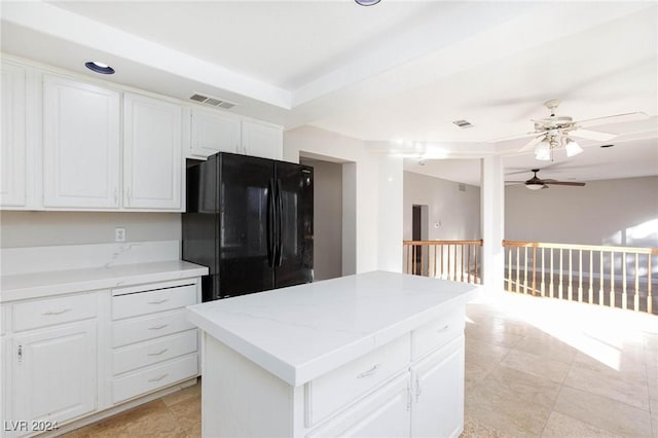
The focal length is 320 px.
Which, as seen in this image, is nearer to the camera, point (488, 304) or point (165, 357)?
point (165, 357)

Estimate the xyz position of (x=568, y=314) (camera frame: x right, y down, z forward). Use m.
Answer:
(3.18, 1.27, 4.30)

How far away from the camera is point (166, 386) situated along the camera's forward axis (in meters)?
2.27

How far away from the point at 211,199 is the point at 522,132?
13.0 feet

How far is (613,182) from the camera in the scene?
8156mm

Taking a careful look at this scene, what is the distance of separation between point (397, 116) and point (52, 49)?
2.98 metres

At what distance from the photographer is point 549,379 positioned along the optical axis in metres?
2.60

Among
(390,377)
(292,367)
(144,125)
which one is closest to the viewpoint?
(292,367)

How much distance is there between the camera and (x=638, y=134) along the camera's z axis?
3871 millimetres

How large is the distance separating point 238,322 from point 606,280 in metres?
9.90

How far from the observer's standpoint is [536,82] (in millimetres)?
2672

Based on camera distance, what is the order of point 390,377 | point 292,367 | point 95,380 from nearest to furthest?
point 292,367, point 390,377, point 95,380

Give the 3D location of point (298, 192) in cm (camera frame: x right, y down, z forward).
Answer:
(-27, -24, 290)

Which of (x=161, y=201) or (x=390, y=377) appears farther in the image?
(x=161, y=201)

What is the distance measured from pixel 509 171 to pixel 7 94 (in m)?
7.99

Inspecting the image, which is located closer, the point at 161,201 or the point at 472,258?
the point at 161,201

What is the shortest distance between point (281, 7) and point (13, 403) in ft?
8.40

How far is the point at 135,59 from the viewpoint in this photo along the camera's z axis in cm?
201

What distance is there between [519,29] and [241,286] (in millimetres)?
2348

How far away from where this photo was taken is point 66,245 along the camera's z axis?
7.73 feet

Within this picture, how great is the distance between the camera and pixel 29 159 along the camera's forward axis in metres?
1.98

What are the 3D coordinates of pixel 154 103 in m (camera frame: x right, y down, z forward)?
(-1.33, -0.89, 2.47)

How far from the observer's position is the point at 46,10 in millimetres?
1721
